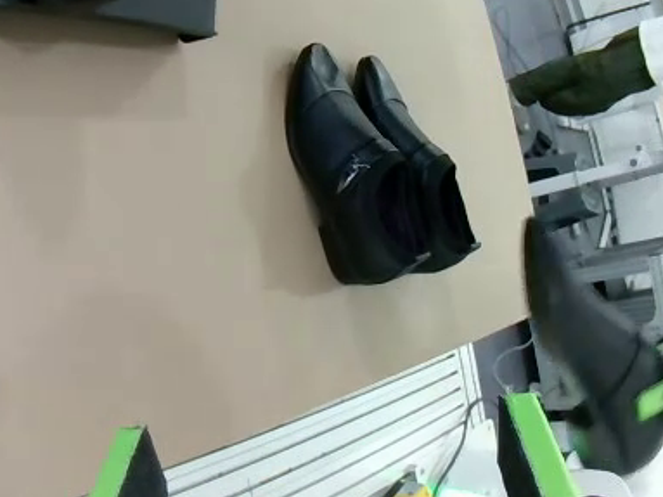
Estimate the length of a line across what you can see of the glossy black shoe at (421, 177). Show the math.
Actual span ≈ 25.9 cm
Edges: (381, 63), (452, 264)
Span in pixels = √((452 − 381)² + (264 − 63)²) = 213 px
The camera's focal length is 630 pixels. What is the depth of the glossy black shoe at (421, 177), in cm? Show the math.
Distance from the camera = focal length × actual span / span in pixels = 630 × 25.9 / 213 = 76.6 cm
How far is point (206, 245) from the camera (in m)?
0.570
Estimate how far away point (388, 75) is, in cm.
75.5
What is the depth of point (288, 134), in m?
0.663
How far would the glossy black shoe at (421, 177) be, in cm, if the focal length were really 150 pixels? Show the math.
Distance from the camera = focal length × actual span / span in pixels = 150 × 25.9 / 213 = 18.2 cm
